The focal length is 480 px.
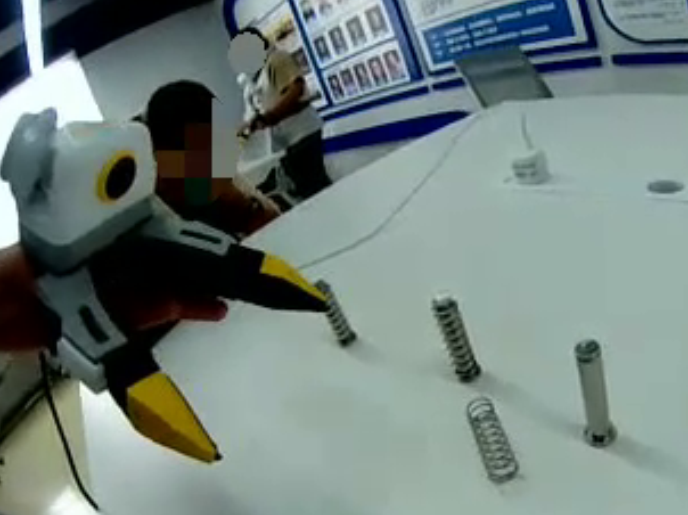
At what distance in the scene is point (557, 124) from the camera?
0.824 m

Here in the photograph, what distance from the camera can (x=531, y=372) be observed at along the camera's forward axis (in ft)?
0.870

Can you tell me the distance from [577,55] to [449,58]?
0.848 meters

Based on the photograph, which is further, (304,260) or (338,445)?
(304,260)

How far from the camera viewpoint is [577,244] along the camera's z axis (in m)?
0.381

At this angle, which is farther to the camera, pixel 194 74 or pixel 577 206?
pixel 194 74

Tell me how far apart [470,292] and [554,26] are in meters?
2.265

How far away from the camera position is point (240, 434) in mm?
345

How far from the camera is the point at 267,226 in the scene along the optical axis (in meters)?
0.919

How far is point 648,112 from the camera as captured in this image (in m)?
0.725

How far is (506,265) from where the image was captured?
1.308 feet

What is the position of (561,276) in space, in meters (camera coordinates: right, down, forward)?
(0.167, 0.011, 0.346)

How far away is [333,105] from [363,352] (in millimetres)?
3775

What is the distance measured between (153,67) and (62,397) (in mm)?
3085

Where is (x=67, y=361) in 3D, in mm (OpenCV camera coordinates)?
(-137, 39, 202)

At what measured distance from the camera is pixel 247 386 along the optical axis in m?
0.407

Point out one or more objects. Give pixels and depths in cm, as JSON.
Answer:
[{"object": "loose spring", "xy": [493, 440], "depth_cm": 22.3}, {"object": "bare metal pin", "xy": [595, 390], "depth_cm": 18.4}]

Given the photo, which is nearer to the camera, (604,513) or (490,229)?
(604,513)
